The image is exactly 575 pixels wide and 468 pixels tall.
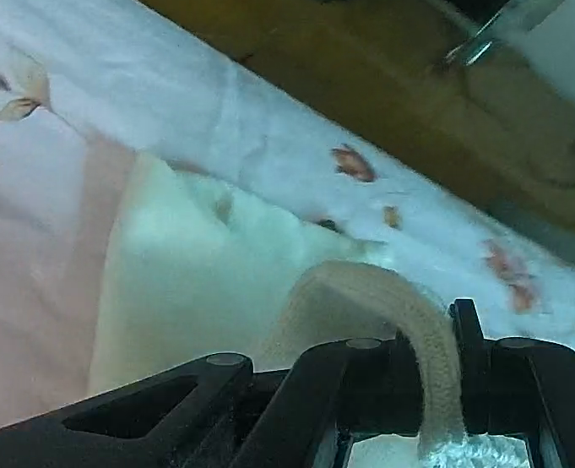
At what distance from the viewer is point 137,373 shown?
0.218 m

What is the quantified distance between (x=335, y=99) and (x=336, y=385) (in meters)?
0.634

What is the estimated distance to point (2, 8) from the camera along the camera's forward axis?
0.895 ft

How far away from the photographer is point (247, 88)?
0.367 metres

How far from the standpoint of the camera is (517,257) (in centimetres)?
43.4

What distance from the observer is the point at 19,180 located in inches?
9.11

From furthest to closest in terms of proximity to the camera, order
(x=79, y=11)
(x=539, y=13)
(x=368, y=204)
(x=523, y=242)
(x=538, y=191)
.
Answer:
(x=539, y=13), (x=538, y=191), (x=523, y=242), (x=368, y=204), (x=79, y=11)

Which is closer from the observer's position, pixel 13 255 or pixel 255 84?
pixel 13 255

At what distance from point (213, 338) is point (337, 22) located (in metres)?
0.534

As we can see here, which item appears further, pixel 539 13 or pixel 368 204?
pixel 539 13

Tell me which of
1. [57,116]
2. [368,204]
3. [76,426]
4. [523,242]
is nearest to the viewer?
[76,426]

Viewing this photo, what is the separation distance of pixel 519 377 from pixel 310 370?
3.3 cm

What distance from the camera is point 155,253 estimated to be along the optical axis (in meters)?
0.250

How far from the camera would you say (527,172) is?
2.522 ft

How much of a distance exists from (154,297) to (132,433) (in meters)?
0.154

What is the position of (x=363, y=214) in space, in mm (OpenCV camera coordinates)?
(43, -11, 356)

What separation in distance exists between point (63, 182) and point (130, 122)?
0.056 m

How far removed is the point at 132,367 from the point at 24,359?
4.0cm

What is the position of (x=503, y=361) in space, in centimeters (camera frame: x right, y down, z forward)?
(3.4, 2.1, 9.8)

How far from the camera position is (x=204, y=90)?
0.339m

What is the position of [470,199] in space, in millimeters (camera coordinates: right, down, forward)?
(224, -41, 755)

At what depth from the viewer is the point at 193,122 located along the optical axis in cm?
31.7

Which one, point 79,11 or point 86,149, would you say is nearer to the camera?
point 86,149
